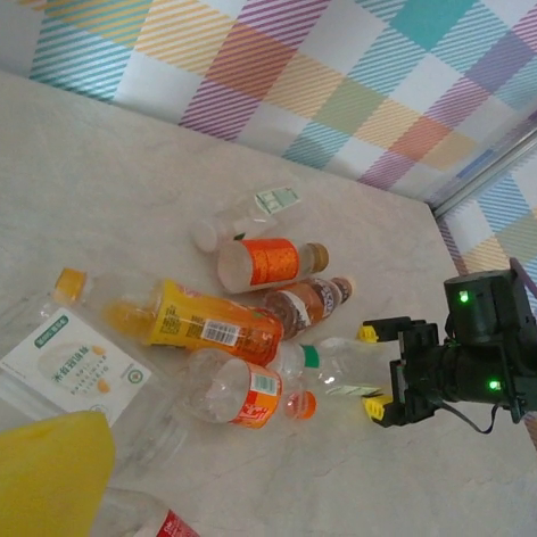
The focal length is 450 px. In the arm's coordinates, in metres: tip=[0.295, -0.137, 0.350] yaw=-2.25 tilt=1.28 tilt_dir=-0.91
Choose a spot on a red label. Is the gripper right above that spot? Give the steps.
Red label: pixel (275, 263)
Going straight down, the gripper lands: below the picture
Error right in the picture ≈ 0.119 m
Error up in the picture ≈ 0.307 m
Picture right, in the arm's axes = (cos(yaw), sin(yaw)) = (cos(-2.25), sin(-2.25)) = (-0.628, -0.778)
Picture up, in the arm's axes = (-sin(yaw), cos(yaw)) = (0.778, -0.628)
Move = error right × picture right + error up × picture up = 0.119 × (-0.628, -0.778) + 0.307 × (0.778, -0.628) = (0.164, -0.285) m
Target = tip + move = (0.295, -0.137) + (0.164, -0.285) = (0.459, -0.422) m
Distance to move = √(0.164² + (-0.285)²) = 0.329 m
Lined up (within 0.02 m)? 0.329 ≥ 0.02, so no
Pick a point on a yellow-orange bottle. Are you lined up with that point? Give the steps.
Yellow-orange bottle: pixel (157, 312)
Going straight down, the gripper lands: below the picture
Error right in the picture ≈ 0.014 m
Error up in the picture ≈ 0.195 m
Picture right, in the arm's axes = (cos(yaw), sin(yaw)) = (cos(-2.25), sin(-2.25)) = (-0.628, -0.778)
Picture up, in the arm's axes = (-sin(yaw), cos(yaw)) = (0.778, -0.628)
Move = error right × picture right + error up × picture up = 0.014 × (-0.628, -0.778) + 0.195 × (0.778, -0.628) = (0.143, -0.133) m
Target = tip + move = (0.295, -0.137) + (0.143, -0.133) = (0.438, -0.270) m
Distance to move = √(0.143² + (-0.133)²) = 0.195 m
Lined up (within 0.02 m)? 0.195 ≥ 0.02, so no
